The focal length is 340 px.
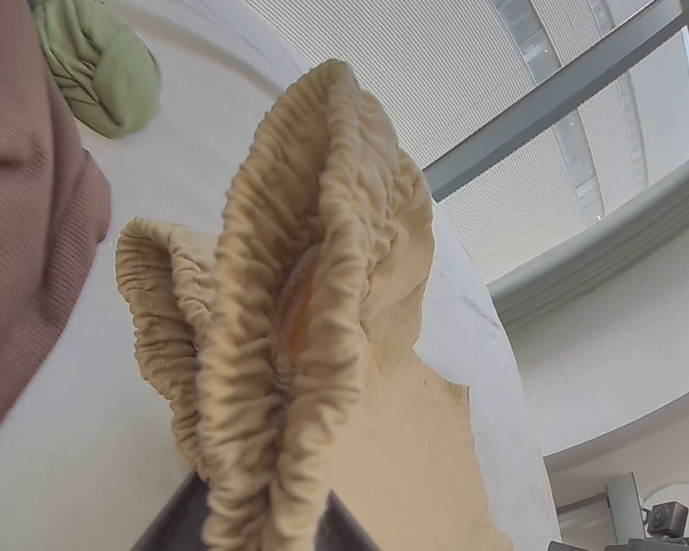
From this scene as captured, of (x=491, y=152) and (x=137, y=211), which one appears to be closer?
(x=137, y=211)

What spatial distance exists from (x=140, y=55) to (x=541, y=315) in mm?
2203

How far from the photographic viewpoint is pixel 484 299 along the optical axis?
1222mm

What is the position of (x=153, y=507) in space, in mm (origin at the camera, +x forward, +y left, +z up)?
(108, 73, -98)

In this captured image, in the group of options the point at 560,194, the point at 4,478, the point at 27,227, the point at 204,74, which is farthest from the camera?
the point at 560,194

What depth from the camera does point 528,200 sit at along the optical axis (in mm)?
1550

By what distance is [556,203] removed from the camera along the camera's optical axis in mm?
1576

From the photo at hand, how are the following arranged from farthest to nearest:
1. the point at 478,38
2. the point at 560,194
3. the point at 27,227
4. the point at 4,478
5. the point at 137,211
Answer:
1. the point at 560,194
2. the point at 478,38
3. the point at 137,211
4. the point at 27,227
5. the point at 4,478

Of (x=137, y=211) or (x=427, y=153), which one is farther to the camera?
(x=427, y=153)

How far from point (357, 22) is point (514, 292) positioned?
146.3cm

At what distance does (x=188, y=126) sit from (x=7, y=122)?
177mm

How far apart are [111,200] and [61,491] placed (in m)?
0.15

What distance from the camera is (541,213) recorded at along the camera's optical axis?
1.61 meters

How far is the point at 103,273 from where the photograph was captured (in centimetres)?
13.7

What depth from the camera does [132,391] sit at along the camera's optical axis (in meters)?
0.13

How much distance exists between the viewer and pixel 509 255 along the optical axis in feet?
5.81

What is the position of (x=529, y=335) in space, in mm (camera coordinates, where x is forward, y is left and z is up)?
(1929, -1081, -337)

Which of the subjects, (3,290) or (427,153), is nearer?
(3,290)

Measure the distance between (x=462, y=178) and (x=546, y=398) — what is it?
4.148 ft

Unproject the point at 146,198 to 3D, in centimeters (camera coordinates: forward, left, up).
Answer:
(18.2, 11.9, 4.8)

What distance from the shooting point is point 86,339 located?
4.62 inches

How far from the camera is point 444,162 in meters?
1.47

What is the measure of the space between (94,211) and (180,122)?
0.15 metres
